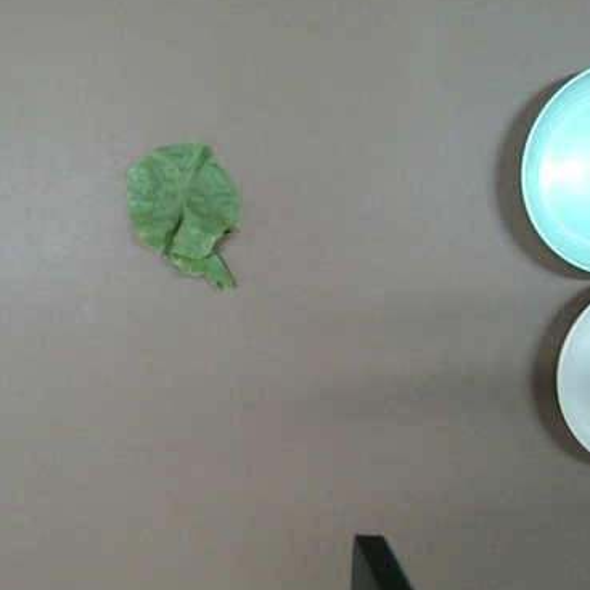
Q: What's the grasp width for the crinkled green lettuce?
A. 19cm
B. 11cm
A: B.
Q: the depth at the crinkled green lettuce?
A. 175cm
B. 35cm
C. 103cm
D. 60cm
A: D.
